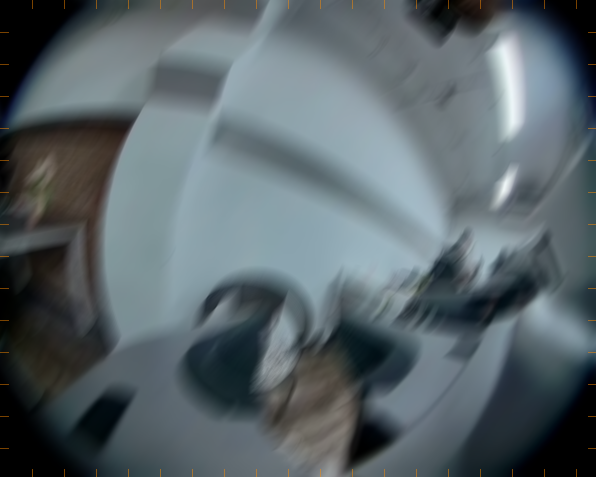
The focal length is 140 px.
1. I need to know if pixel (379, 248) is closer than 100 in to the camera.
Yes
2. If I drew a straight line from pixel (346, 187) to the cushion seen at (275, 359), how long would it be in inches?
Approx. 48.8 in
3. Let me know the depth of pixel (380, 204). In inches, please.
Approx. 48.9 in
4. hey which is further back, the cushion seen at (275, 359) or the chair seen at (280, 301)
The chair
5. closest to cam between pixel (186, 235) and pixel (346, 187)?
Pixel (186, 235)
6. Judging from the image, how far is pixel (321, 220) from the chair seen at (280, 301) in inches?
Approx. 24.6 in
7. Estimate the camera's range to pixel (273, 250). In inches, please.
Approx. 34.9 in
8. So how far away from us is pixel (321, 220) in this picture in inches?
Approx. 40.7 in
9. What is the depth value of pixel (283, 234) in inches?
Approx. 35.7 in
